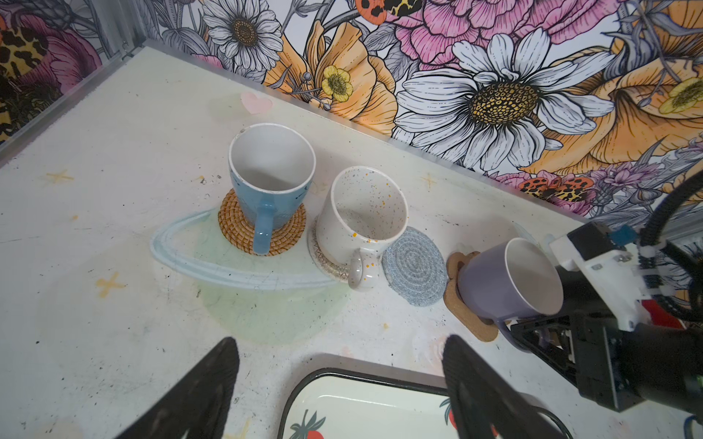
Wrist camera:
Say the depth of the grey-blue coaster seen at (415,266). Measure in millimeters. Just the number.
357
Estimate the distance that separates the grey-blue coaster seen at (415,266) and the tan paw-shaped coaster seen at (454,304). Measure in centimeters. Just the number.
7.3
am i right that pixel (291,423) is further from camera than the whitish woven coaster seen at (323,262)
no
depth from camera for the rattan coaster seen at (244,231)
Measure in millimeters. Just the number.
302
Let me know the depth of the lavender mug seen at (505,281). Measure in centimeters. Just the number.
28.4
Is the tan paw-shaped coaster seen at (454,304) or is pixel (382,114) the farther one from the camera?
pixel (382,114)
